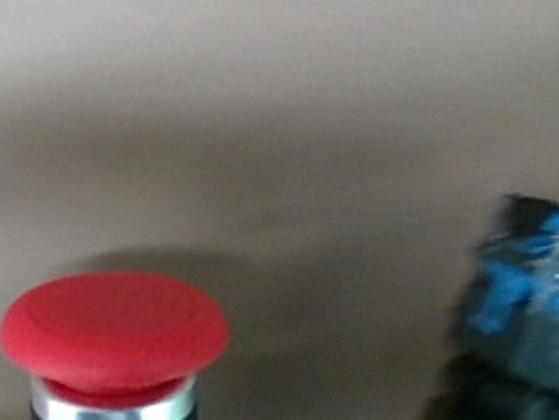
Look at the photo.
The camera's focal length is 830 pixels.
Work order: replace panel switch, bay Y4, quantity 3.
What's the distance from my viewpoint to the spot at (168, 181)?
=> 18.9cm.
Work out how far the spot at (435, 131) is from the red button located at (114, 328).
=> 10.2cm.
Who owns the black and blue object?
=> Can't tell from the photo
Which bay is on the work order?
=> The work order lists bay Y4.
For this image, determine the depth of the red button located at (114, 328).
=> 13.4cm.
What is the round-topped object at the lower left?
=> A red mushroom-style push button
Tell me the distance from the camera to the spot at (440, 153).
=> 20.6cm.
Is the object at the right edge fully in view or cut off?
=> Cut off by the edge
